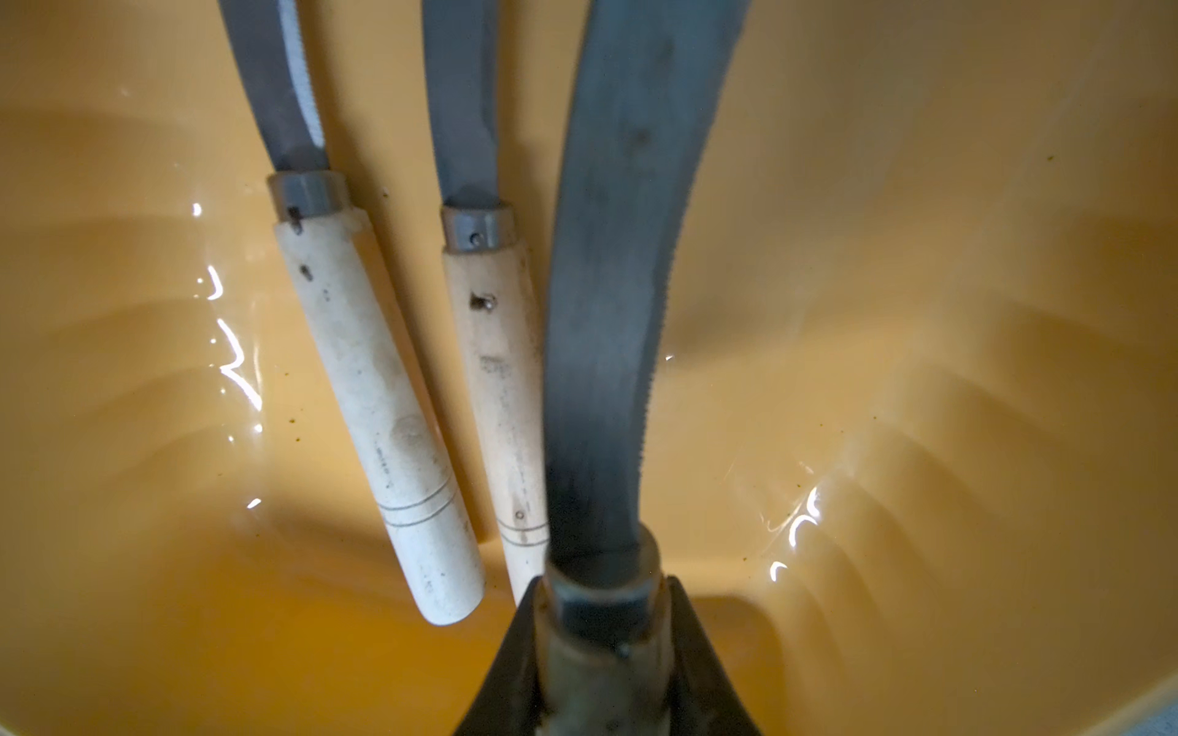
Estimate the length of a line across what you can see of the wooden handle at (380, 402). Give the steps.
Real span ≈ 12.8 cm
Edge pixels: (318, 217), (454, 621)
Apparent span = √((454 - 318)² + (621 - 217)²) = 426 px
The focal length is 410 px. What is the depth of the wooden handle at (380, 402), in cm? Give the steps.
Depth = focal length × real span / apparent span = 410 × 12.8 / 426 = 12.3 cm
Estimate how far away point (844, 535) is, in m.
0.143
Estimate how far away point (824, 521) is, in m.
0.148
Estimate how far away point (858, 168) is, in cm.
10.2
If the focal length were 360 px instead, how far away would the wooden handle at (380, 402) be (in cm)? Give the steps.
Depth = focal length × real span / apparent span = 360 × 12.8 / 426 = 10.8 cm
